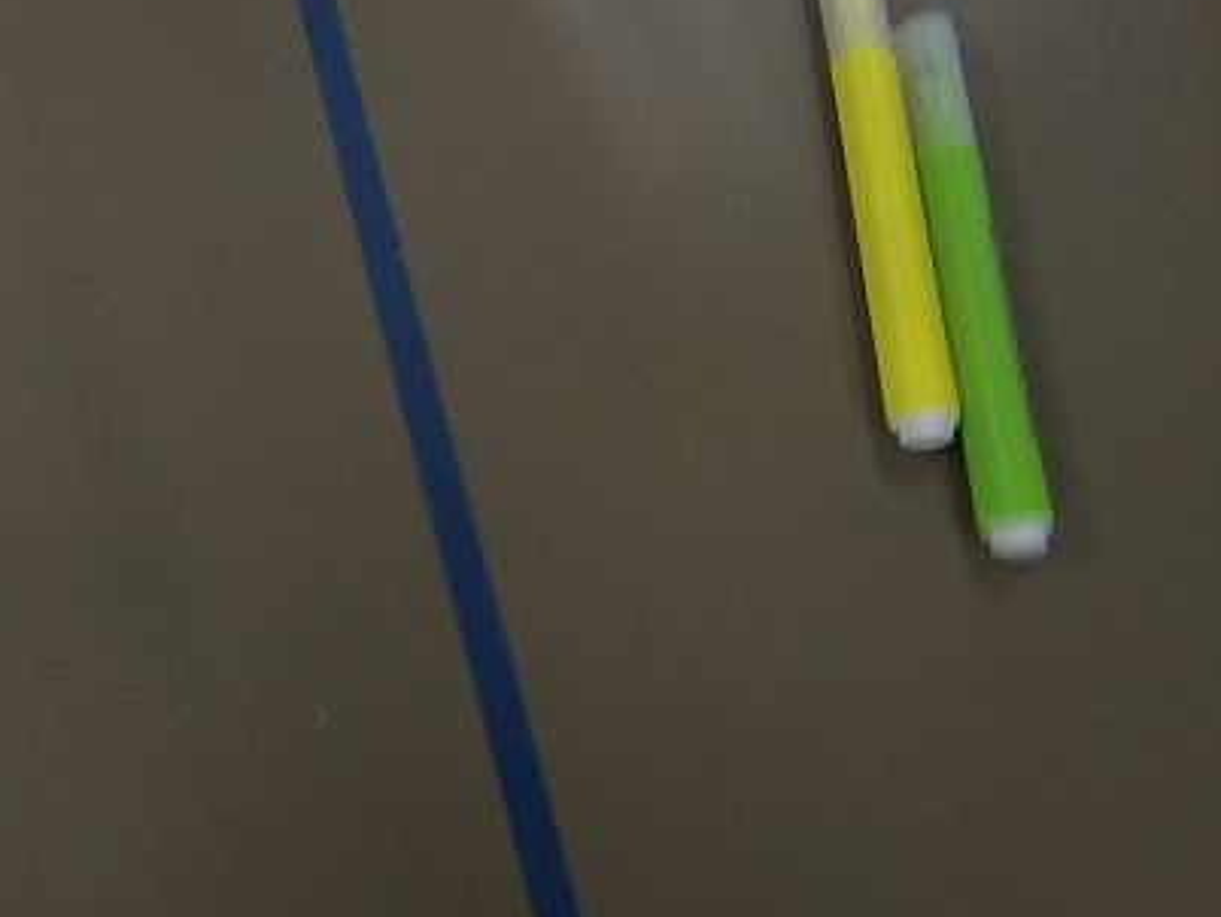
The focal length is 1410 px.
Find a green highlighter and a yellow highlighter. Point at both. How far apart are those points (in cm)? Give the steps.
Green highlighter: pixel (1000, 435), depth ≈ 32.7 cm
Yellow highlighter: pixel (891, 244), depth ≈ 34.0 cm
Difference across the image ≈ 4.9 cm
Depth difference = 34.0 - 32.7 = 1.3 cm
Total distance = sqrt(difference across the image^2 + depth difference^2) = sqrt(4.9^2 + 1.3^2) = 5.1 cm
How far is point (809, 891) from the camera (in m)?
0.327
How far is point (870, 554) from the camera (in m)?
0.338
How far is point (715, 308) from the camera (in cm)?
35.5
